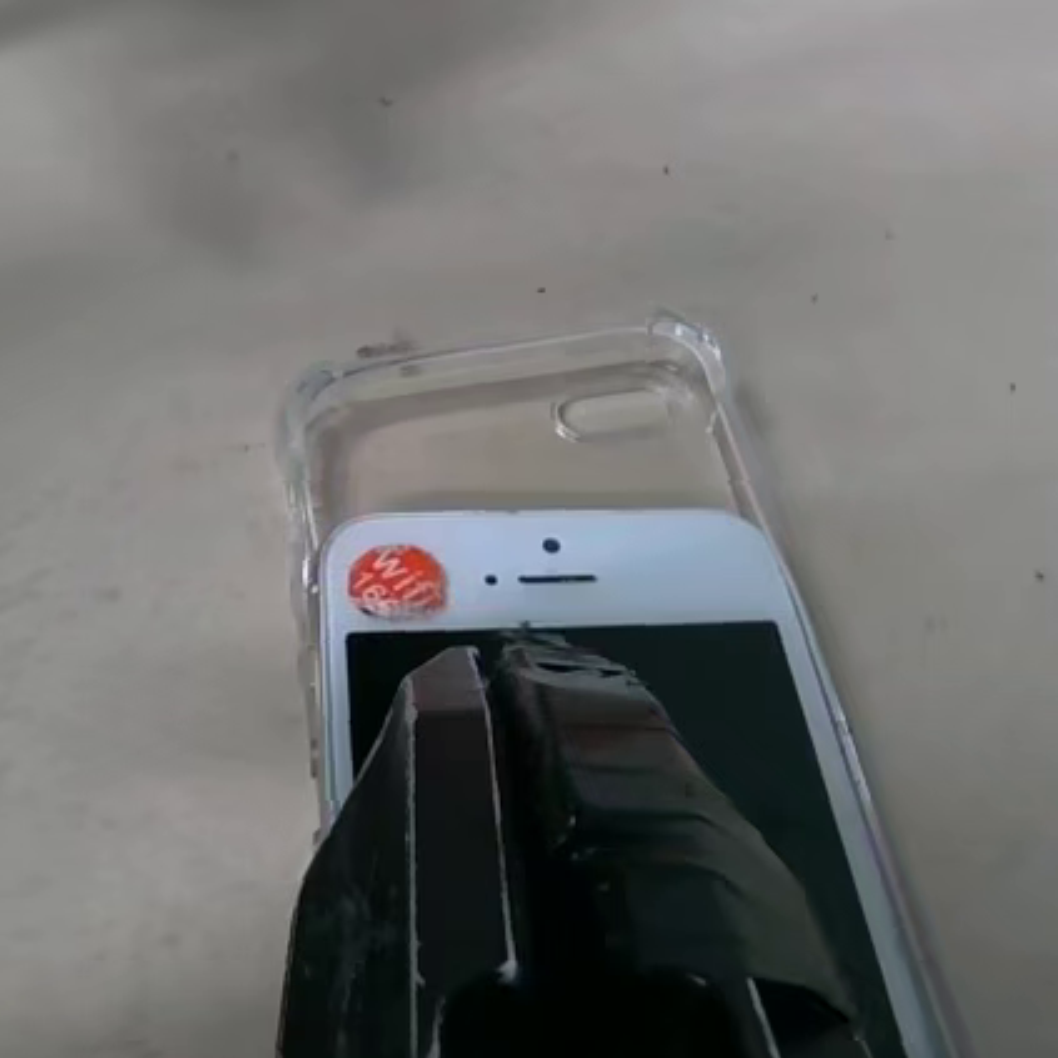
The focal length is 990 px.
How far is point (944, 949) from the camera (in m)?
0.105
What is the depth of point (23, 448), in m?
0.136
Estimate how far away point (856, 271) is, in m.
0.145
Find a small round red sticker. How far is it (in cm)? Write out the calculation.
Location: (393, 579)
Opposite edges: (348, 581), (446, 581)
Apparent size = 446 − 348 = 98 px
Physical size ≈ 1.2 cm
Distance from the camera = focal length × physical size / apparent size = 990 × 1.2 / 98 = 12.1 cm
